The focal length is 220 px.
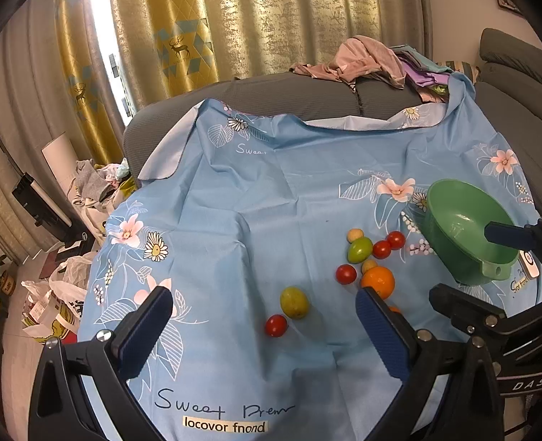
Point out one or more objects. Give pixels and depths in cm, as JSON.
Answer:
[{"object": "red tomato", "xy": [276, 325], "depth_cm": 24.1}, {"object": "yellow-green fruit", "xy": [294, 302], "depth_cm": 25.2}]

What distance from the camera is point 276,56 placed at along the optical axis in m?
0.840

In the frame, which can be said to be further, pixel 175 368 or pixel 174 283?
pixel 174 283

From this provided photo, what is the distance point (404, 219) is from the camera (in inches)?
12.65

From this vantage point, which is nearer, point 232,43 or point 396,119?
point 396,119

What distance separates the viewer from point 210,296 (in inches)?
11.74

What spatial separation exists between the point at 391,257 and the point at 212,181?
16.29 inches

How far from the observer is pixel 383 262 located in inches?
11.91

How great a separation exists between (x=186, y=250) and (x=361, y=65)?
0.724 m

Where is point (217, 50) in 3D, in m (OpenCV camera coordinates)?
(-0.240, -0.787, 0.773)

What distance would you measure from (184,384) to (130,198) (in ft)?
1.606

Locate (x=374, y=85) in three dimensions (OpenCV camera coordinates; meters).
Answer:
(0.352, -0.457, 0.583)

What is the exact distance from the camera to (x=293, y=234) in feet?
1.219

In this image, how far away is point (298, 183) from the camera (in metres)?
0.453

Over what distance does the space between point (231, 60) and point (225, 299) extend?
3.262ft

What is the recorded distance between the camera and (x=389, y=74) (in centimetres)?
52.5

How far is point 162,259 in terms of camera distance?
0.353 metres

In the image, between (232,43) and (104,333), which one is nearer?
(104,333)
